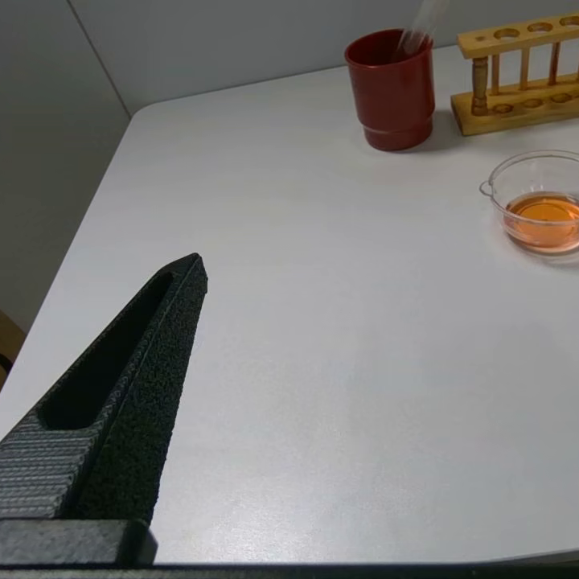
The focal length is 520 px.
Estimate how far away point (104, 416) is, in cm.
7.6
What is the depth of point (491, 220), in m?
0.417
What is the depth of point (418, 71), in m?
0.456
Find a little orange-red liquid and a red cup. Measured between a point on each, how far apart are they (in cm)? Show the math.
Little orange-red liquid: pixel (549, 238), depth ~ 37.4 cm
Red cup: pixel (392, 85), depth ~ 45.9 cm
Offset across the image ~ 18.0 cm
Depth offset = 45.9 - 37.4 = 8.5 cm
Total distance = sqrt(offset across the image**2 + depth offset**2) = sqrt(18.0**2 + 8.5**2) = 19.9 cm
